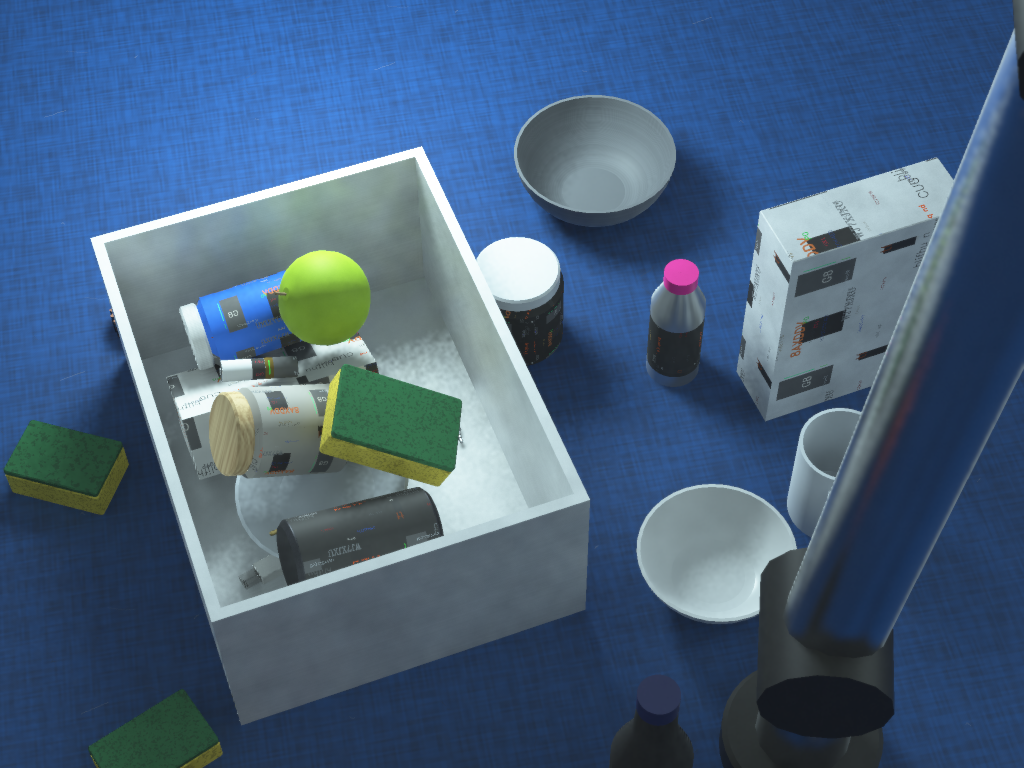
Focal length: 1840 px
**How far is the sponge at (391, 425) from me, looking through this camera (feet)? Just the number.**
4.9

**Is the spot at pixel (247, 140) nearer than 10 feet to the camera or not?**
yes

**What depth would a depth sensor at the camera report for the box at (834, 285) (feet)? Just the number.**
5.0

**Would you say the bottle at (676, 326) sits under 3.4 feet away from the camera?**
no

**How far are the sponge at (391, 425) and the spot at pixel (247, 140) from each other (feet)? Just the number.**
1.7

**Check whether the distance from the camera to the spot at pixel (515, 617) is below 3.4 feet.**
no

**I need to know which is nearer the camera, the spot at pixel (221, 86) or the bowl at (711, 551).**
bowl at (711, 551)

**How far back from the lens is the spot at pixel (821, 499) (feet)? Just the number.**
5.1

